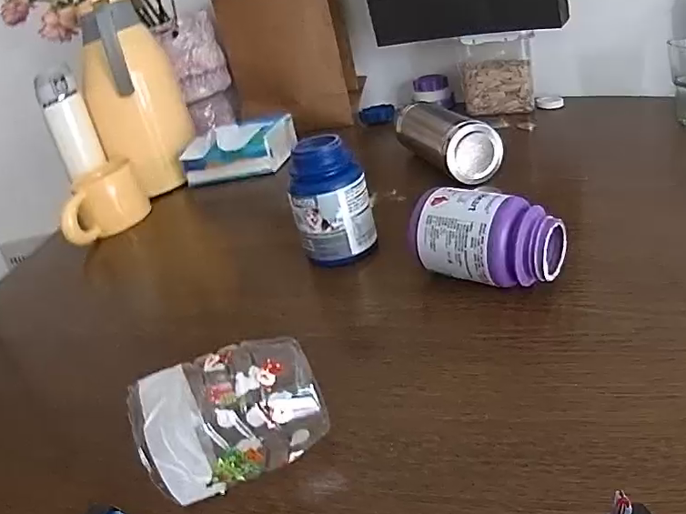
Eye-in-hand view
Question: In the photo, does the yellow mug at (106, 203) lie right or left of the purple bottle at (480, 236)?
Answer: left

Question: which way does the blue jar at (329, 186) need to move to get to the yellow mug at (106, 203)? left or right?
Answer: left

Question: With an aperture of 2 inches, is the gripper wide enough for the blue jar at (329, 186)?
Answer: no

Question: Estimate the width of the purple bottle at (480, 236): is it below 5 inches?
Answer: yes

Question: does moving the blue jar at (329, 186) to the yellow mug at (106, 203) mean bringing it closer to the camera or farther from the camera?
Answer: farther

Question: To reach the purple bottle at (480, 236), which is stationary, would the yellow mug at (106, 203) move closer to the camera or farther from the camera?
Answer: closer

